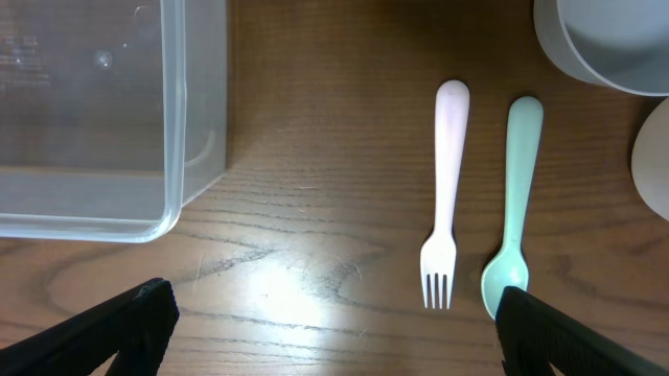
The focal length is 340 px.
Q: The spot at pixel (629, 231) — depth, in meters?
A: I'd estimate 0.242 m.
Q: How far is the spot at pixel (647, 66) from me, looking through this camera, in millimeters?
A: Its depth is about 209 mm.
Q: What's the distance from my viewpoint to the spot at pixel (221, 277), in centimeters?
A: 26.3 cm.
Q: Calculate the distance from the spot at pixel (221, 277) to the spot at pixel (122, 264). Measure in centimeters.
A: About 7.9 cm.
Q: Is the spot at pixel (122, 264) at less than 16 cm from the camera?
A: no
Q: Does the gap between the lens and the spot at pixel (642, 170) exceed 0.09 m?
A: yes
